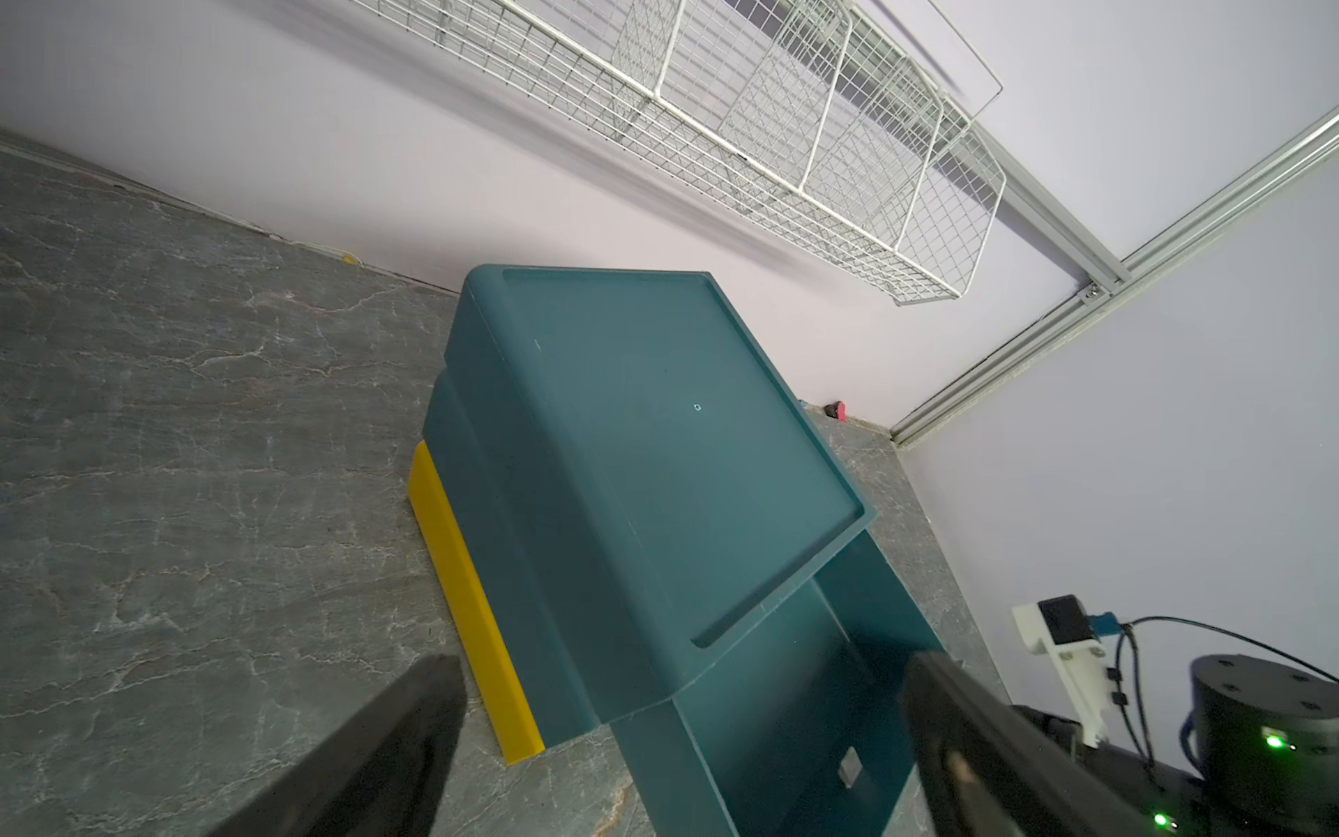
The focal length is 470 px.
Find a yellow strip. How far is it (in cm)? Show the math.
Location: (476, 626)
Edge pixels: (412, 463), (526, 757)
Apparent span = √((526 − 412)² + (757 − 463)²) = 315 px
Actual span ≈ 19.5 cm
Distance = focal length × actual span / apparent span = 470 × 19.5 / 315 = 29.1 cm
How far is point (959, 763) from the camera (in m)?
0.08
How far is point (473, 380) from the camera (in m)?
0.24
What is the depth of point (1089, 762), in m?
0.29
